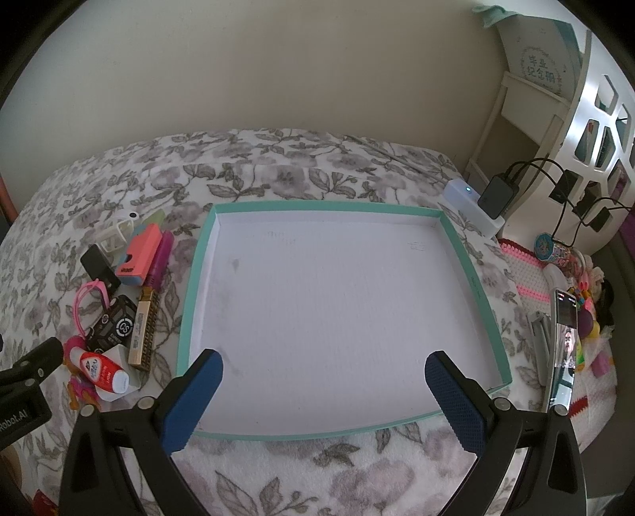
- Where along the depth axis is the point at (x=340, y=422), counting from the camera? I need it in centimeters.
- around 16.7 centimeters
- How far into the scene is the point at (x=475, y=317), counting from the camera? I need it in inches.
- around 9.0 inches
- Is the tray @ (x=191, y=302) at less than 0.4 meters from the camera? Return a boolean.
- true
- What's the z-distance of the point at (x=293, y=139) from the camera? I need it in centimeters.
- around 40.5 centimeters
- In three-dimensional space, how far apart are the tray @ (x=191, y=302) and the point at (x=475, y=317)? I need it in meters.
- around 0.284 meters
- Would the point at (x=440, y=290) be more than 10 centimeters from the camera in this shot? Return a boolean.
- true
